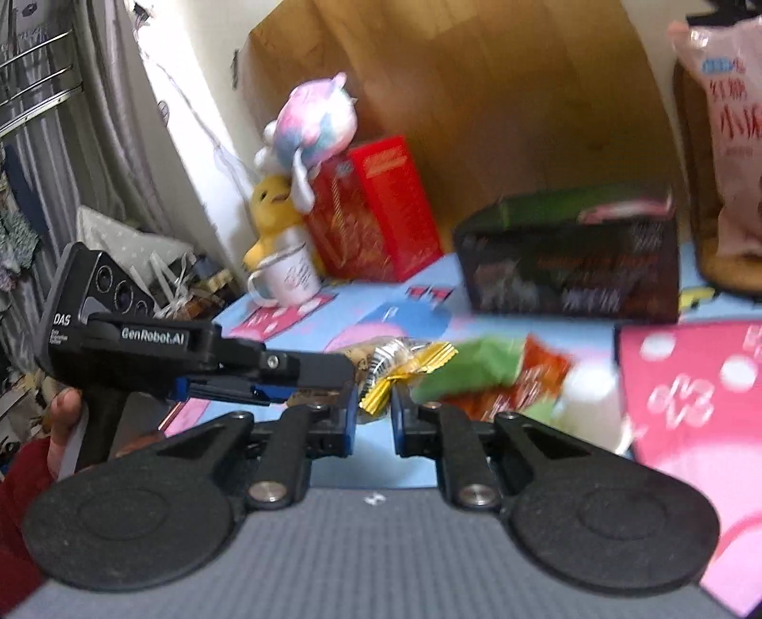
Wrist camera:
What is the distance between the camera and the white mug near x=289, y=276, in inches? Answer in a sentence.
The white mug near x=289, y=276 has a depth from the camera of 22 in.
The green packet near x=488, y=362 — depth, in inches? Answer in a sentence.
The green packet near x=488, y=362 has a depth from the camera of 9 in.
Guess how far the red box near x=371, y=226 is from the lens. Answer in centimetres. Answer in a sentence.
From where the picture was taken, the red box near x=371, y=226 is about 48 cm away.
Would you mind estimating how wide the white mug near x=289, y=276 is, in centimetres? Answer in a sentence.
The span of the white mug near x=289, y=276 from edge to edge is 12 cm.
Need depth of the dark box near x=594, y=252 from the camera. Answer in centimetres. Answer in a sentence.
The range from the camera to the dark box near x=594, y=252 is 22 cm.
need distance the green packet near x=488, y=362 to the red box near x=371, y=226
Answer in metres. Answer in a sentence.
As the crow flies, the green packet near x=488, y=362 to the red box near x=371, y=226 is 0.30 m.
